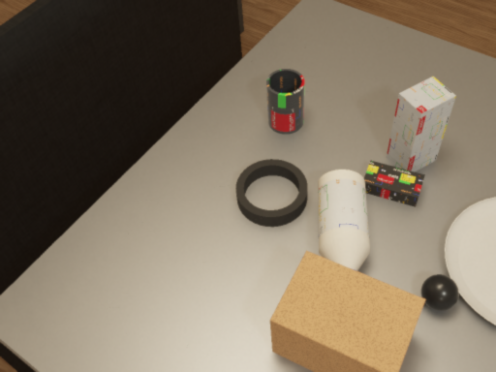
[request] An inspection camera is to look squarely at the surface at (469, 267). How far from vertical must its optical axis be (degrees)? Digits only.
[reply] 0
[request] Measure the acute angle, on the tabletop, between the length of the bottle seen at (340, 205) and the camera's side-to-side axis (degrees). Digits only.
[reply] 87
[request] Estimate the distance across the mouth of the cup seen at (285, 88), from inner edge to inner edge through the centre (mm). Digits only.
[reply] 47
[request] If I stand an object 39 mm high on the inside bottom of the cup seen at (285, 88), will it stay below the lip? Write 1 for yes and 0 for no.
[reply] 1
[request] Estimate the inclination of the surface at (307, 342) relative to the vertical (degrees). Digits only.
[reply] 1
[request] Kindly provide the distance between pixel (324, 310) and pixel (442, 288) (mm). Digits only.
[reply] 156
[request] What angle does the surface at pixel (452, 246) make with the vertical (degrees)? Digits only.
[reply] 63
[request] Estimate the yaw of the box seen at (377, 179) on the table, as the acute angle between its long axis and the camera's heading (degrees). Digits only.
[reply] 63
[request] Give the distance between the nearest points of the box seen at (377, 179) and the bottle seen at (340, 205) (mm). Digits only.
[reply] 9
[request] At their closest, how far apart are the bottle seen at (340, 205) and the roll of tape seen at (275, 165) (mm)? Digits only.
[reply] 13
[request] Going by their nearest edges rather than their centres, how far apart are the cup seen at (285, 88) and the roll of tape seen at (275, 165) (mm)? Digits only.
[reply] 69
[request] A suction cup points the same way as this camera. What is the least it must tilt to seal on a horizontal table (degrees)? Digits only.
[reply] 37
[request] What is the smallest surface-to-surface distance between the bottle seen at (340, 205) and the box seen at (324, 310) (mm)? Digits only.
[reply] 4
